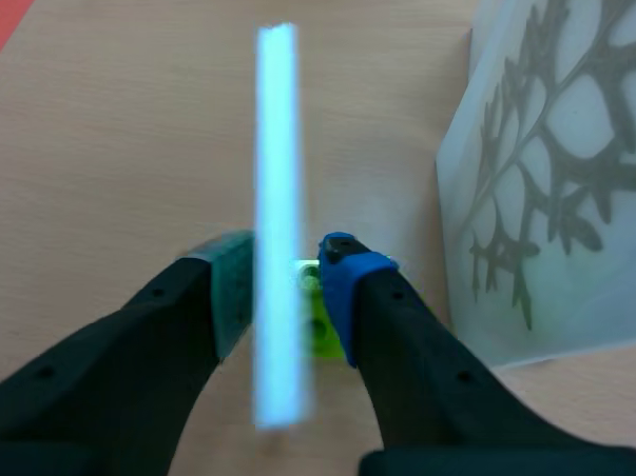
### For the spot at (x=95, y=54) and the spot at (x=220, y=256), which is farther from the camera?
spot at (x=95, y=54)

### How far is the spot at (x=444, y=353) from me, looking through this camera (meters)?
0.068

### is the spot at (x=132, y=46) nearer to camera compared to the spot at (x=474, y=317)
no

